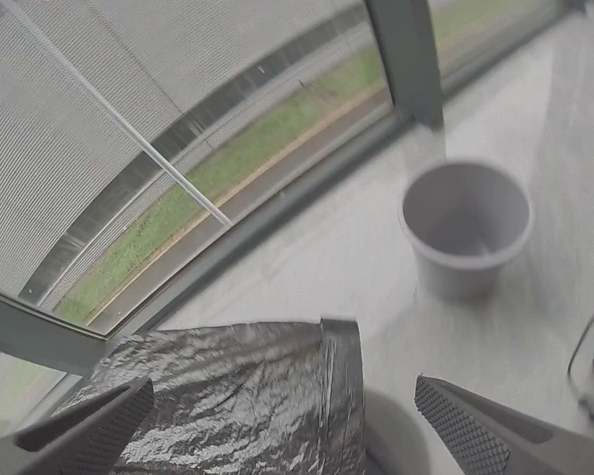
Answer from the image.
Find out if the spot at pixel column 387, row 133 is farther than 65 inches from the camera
No
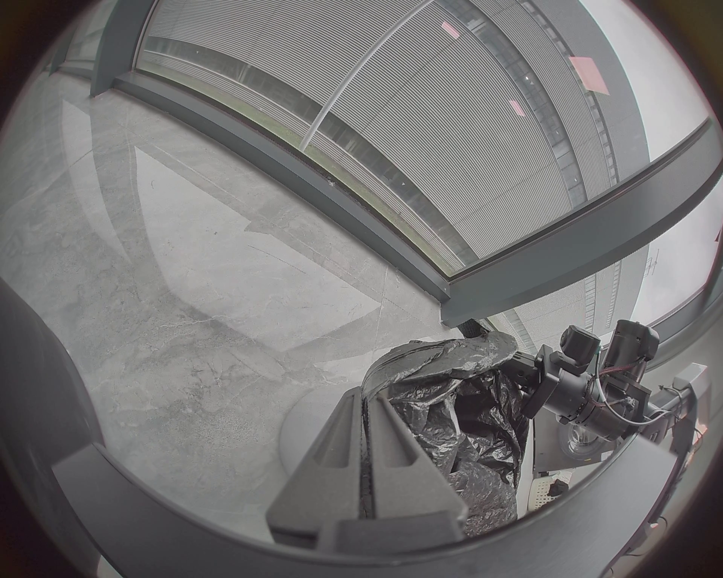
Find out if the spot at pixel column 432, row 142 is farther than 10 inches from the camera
Yes
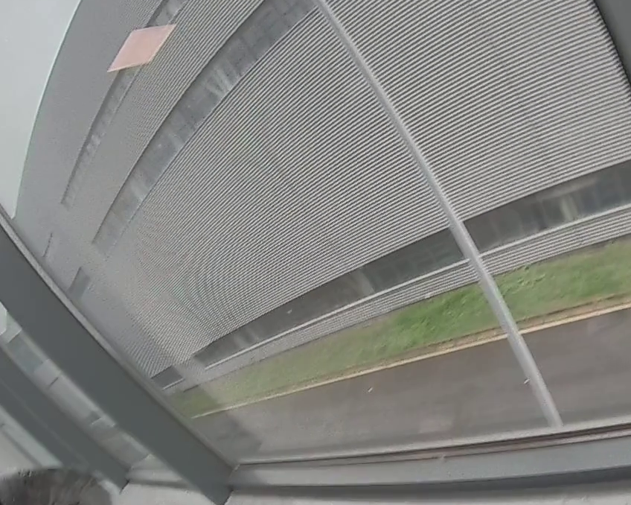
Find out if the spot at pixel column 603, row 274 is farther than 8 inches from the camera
Yes
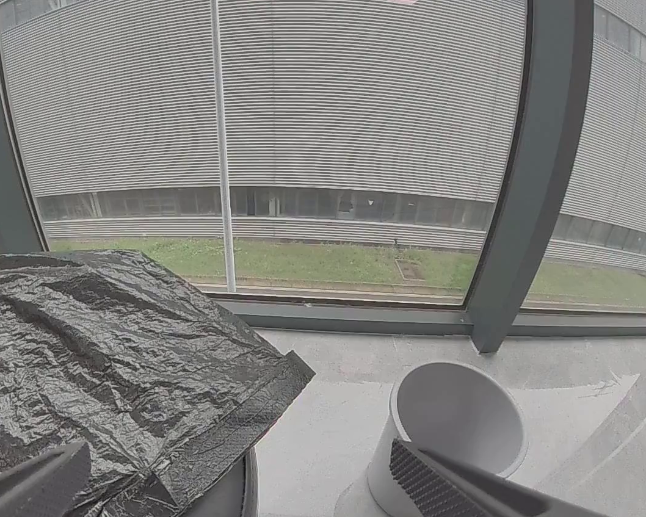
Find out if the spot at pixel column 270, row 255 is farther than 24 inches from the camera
Yes
